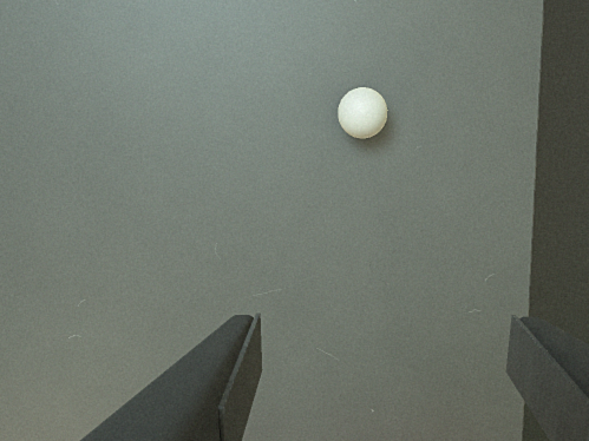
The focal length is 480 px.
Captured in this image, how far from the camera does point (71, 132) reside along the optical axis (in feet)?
1.39

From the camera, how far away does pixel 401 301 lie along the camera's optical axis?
1.445 ft

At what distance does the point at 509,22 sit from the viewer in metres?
0.38

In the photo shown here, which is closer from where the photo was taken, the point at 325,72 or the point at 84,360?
the point at 325,72

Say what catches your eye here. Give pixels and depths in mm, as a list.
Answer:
- ball (362, 112): 365 mm

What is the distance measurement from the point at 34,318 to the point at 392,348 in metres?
0.33

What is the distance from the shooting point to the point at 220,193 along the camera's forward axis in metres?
0.43

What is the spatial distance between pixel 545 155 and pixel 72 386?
3.157 ft

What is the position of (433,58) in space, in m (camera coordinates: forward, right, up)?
(0.390, 0.115, 0.133)

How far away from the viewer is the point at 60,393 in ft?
1.58

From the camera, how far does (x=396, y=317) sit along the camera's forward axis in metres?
0.45

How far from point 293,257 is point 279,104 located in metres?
0.14

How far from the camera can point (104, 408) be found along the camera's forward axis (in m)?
0.48

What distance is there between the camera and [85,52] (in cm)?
40.7

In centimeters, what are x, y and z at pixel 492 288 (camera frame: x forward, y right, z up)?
(43.2, 18.5, -6.4)

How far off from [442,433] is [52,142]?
453 mm

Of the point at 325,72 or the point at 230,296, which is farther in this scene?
the point at 230,296
